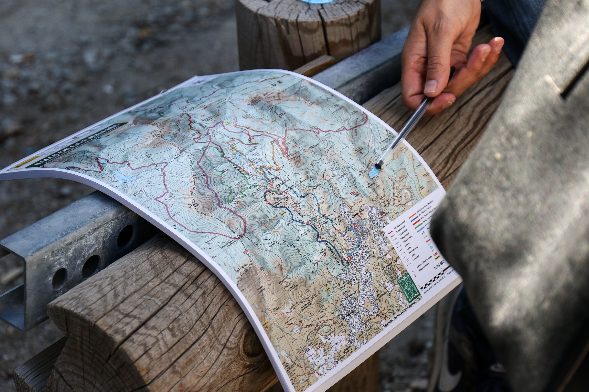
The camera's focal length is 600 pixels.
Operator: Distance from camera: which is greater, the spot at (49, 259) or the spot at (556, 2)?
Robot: spot at (49, 259)
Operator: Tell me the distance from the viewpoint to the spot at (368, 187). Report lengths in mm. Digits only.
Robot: 561
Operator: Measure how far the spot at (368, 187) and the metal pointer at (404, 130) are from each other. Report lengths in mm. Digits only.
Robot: 86
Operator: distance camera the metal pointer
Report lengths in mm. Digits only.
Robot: 609
